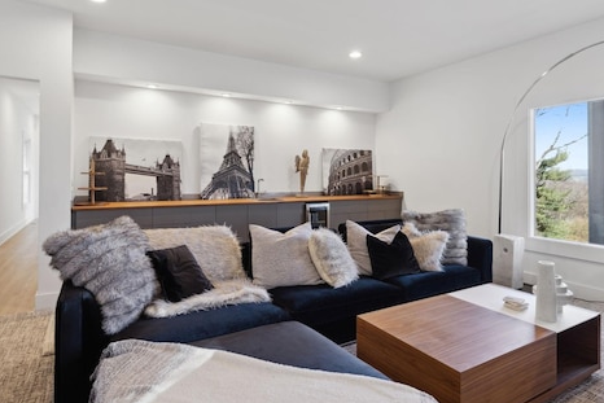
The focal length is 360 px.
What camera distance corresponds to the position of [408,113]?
575 centimetres

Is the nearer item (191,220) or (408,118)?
(191,220)

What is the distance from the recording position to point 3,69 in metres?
3.12

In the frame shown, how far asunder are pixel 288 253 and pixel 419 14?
2.64 meters

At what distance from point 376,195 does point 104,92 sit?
424 centimetres

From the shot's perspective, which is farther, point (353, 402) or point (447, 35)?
point (447, 35)

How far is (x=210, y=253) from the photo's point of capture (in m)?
2.76

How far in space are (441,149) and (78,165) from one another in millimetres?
4779

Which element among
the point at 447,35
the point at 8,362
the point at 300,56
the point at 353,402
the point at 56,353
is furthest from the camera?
the point at 300,56

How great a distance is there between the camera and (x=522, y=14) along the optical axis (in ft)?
11.3

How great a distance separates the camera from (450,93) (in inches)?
199

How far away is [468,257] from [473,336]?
67.2 inches

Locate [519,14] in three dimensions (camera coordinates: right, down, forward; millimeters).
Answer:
(2119, -1832, 3460)

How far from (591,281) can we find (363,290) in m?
2.66

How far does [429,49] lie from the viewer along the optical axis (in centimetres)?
446

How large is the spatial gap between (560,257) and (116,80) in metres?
5.39

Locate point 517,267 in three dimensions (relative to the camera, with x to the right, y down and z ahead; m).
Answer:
(2.34, 0.70, 4.08)

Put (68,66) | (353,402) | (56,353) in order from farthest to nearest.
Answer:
(68,66)
(56,353)
(353,402)

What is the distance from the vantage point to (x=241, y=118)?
16.9ft

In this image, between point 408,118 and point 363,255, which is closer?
point 363,255

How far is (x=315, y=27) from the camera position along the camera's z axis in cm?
378

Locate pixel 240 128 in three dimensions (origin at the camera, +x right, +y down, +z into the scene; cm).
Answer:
(-89, -105, 512)

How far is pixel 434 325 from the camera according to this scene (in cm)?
218
